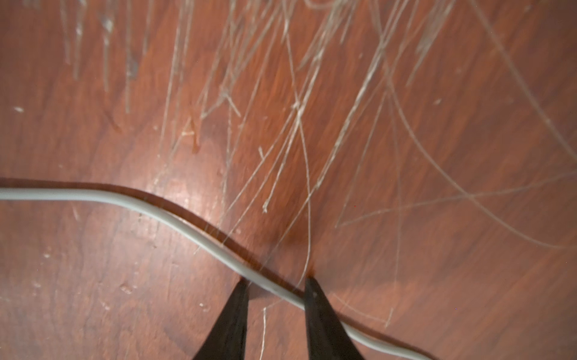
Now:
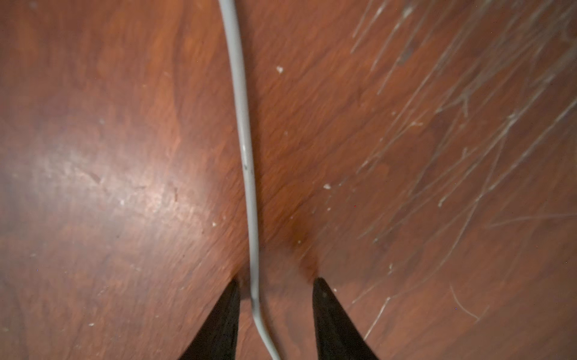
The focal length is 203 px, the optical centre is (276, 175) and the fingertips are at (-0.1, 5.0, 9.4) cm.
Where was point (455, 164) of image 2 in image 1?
[258, 167]
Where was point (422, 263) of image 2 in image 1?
[282, 271]
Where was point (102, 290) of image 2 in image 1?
out of view
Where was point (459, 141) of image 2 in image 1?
[247, 142]
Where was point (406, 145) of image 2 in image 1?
[189, 156]
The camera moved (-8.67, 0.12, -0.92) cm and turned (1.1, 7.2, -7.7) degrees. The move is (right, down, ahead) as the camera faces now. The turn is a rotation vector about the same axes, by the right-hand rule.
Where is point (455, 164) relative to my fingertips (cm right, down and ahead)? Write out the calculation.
Same point in image 1: (258, 167)
Lens distortion: small
With the camera's turn undone = (258, 167) rotated by (-1.1, -7.2, 7.7) degrees = (233, 167)
Disparity in x = 233 - 455 = -222 px
Pixels from centre = 233 - 276 = -43 px
Depth = (focal length · move right - pixels from centre · move ahead) / disparity = (203 · (-8.67) - (-43) · (-0.92)) / (-222) = (-1760.01 - 39.56) / (-222) = -1799.57 / (-222) = 8.1 cm
Right of the camera = (x - centre x) · depth / focal length = (455 - 276) · 8.1 / 203 = 7.1 cm
Down from the camera = (y - centre y) · depth / focal length = (164 - 175) · 8.1 / 203 = -0.4 cm
From the fingertips = (right, down, depth) - fingertips = (7.1, -0.4, 8.1) - (-0.1, 5.0, 9.4) = (7.2, -5.4, -1.3) cm
Between the fingers? no
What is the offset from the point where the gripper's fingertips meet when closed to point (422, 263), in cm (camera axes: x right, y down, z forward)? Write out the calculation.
Same point in image 1: (282, 271)
Lens distortion: small
With the camera's turn undone = (282, 271) rotated by (-1.1, -7.2, 7.7) degrees = (243, 275)
Disparity in x = 243 - 422 = -179 px
Pixels from centre = 243 - 276 = -33 px
Depth = (focal length · move right - pixels from centre · move ahead) / disparity = (203 · (-8.67) - (-33) · (-0.92)) / (-179) = (-1760.01 - 30.36) / (-179) = -1790.37 / (-179) = 10.0 cm
Right of the camera ≈ 7.2 cm
Down from the camera ≈ 4.1 cm
From the fingertips = (right, down, depth) - fingertips = (7.2, 4.1, 10.0) - (-0.1, 5.0, 9.4) = (7.3, -0.9, 0.6) cm
Between the fingers? no
